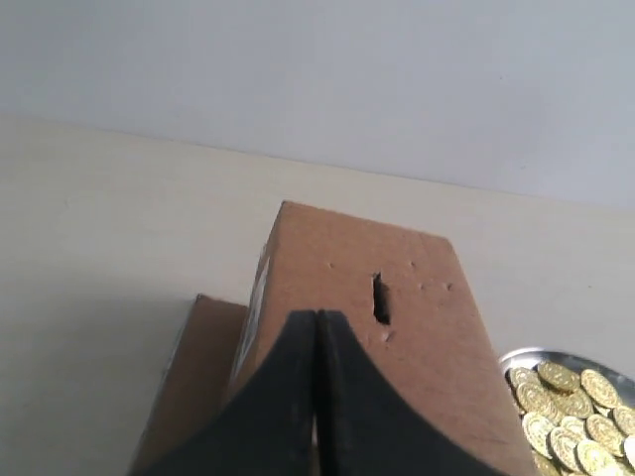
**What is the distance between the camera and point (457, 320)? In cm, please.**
29.2 cm

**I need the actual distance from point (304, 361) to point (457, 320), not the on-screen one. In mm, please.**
222 mm

